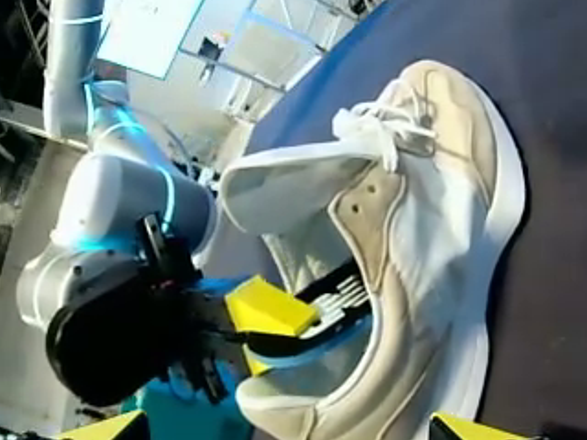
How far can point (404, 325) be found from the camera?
0.166 metres

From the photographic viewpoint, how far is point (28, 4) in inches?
174.61

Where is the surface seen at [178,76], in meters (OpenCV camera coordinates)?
(-1.386, -1.806, 4.417)

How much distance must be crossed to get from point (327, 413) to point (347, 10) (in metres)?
3.911

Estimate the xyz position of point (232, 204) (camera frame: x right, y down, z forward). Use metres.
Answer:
(-0.033, -0.009, 0.206)

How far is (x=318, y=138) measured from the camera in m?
0.593

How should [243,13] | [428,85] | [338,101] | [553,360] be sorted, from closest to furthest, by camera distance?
[553,360], [428,85], [338,101], [243,13]

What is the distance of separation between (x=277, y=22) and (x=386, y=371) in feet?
11.288

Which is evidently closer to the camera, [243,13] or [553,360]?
[553,360]

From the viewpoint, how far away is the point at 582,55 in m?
0.188

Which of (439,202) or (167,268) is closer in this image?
(439,202)

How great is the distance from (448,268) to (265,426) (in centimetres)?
11.9

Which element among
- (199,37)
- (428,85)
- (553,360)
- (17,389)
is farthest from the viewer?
(17,389)

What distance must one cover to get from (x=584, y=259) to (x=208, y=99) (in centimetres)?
425.3

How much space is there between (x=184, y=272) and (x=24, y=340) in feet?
25.777

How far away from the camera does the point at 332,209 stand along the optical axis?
0.183 m

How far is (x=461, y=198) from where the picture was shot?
0.644 feet

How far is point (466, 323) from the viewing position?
0.617 feet

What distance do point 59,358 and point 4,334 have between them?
7.989 meters

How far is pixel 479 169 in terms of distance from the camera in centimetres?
20.4

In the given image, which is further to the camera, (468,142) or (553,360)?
(468,142)

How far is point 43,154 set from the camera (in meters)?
6.214

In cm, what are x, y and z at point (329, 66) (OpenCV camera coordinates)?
(6.7, -29.1, 69.3)
